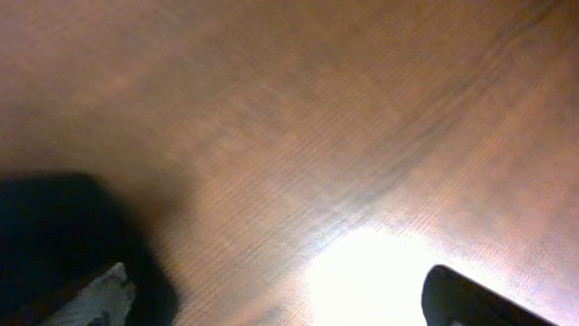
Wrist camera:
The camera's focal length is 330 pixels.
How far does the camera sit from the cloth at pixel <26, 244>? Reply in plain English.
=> Its depth is about 5 in.
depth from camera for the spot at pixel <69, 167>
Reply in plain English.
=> The camera is 6 in from the spot at pixel <69, 167>.
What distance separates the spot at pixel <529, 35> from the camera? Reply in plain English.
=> The depth is 10 in.
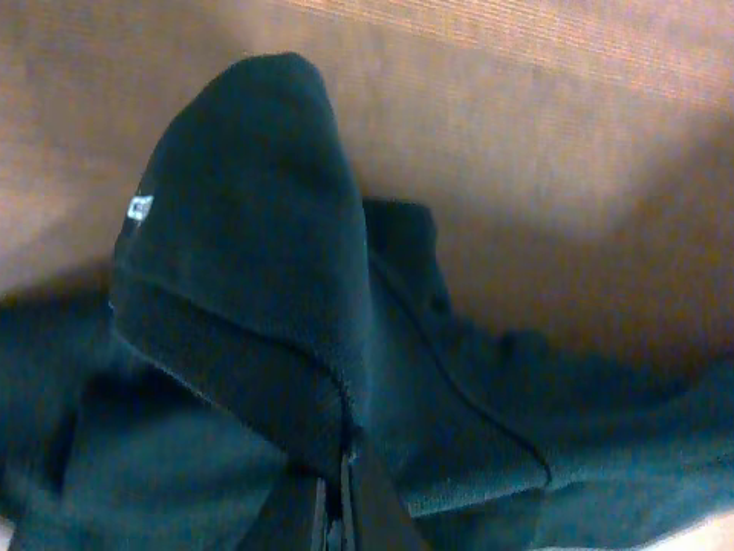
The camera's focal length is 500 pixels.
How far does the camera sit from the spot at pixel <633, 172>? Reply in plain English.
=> Its depth is about 13 in.
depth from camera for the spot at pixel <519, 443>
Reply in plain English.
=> The camera is 11 in from the spot at pixel <519, 443>.
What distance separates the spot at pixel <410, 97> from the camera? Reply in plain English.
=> The depth is 10 in.
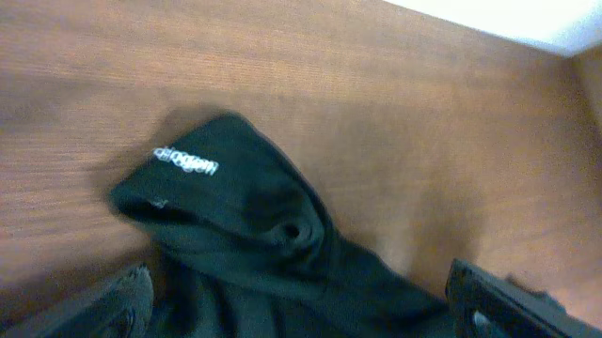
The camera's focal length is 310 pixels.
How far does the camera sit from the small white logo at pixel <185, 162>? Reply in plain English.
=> Its depth is about 8 in.
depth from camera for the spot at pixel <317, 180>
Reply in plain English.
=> The camera is 11 in from the spot at pixel <317, 180>.
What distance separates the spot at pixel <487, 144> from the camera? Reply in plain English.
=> The depth is 17 in.
